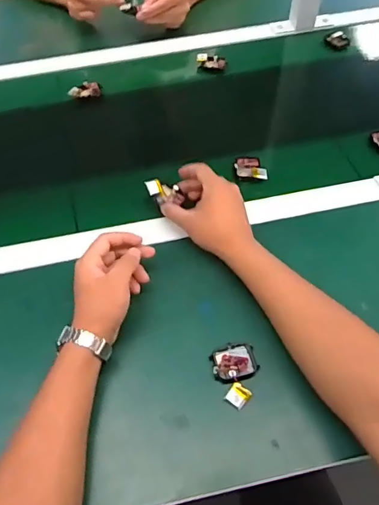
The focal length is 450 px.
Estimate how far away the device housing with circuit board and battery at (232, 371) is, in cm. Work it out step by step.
Edge pixels: (238, 343), (238, 409)
Physical size ≈ 7.0 cm
Size in pixels = 409 - 343 = 66 px
Depth = focal length × physical size / size in pixels = 450 × 7.0 / 66 = 47.7 cm
